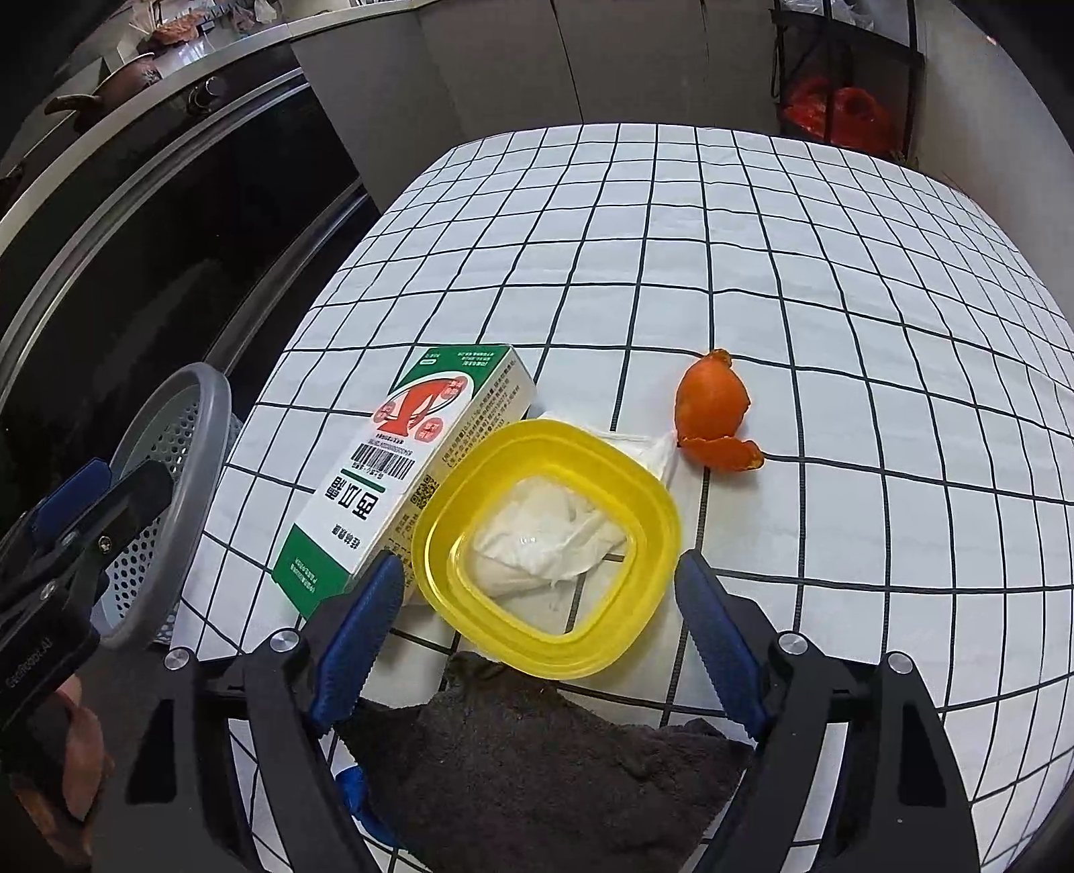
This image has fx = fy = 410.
Operator: What's the yellow lid's width?
Robot: Close to 7.4cm.
Operator: What's the distance from my viewpoint to the orange scrap?
Robot: The orange scrap sits about 13.3cm away.
Operator: In terms of depth, which comes first from the camera: the yellow lid or the grey perforated waste basket?
Robot: The yellow lid is closer.
